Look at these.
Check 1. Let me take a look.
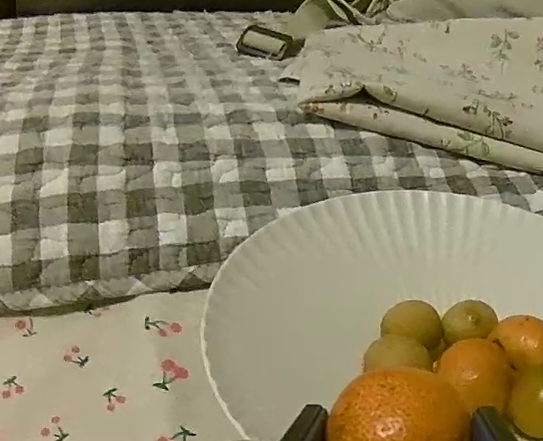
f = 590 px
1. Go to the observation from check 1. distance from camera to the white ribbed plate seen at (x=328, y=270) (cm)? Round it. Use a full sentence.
The distance from the camera to the white ribbed plate seen at (x=328, y=270) comes out to 28 centimetres.
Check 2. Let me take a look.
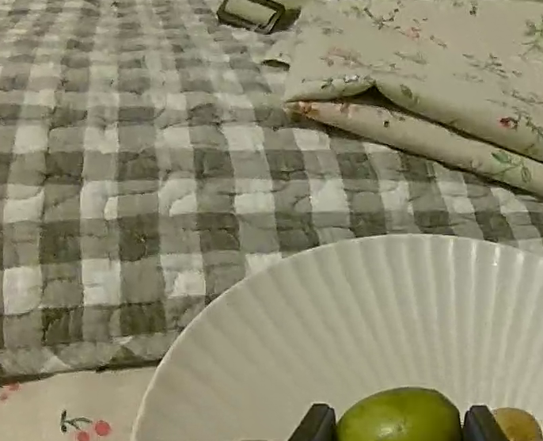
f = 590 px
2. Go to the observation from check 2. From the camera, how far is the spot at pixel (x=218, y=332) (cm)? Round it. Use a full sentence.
The distance from the camera to the spot at pixel (x=218, y=332) is 18 centimetres.
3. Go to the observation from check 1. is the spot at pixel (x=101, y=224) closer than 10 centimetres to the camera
No
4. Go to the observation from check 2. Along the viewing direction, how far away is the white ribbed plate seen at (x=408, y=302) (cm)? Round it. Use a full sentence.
In camera coordinates, the white ribbed plate seen at (x=408, y=302) has a depth of 21 centimetres.
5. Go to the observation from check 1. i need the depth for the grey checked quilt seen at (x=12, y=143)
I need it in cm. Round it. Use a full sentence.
From the lens, the grey checked quilt seen at (x=12, y=143) is about 31 centimetres away.
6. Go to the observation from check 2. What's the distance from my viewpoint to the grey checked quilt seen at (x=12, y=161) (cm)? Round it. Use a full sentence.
The distance between the lens and the grey checked quilt seen at (x=12, y=161) is 22 centimetres.
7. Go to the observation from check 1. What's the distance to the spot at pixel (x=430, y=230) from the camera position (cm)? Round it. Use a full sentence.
Seen from the camera, the spot at pixel (x=430, y=230) lies at a depth of 30 centimetres.
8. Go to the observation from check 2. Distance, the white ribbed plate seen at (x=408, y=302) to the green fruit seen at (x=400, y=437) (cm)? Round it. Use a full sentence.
The segment joining the white ribbed plate seen at (x=408, y=302) and the green fruit seen at (x=400, y=437) has a length of 8 centimetres.
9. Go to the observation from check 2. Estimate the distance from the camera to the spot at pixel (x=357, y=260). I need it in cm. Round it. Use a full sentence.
The spot at pixel (x=357, y=260) has a depth from the camera of 22 centimetres.
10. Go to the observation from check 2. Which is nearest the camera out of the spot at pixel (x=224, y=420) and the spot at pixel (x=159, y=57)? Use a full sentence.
The spot at pixel (x=224, y=420) and the spot at pixel (x=159, y=57) differ in depth, and the closer of them is the spot at pixel (x=224, y=420).
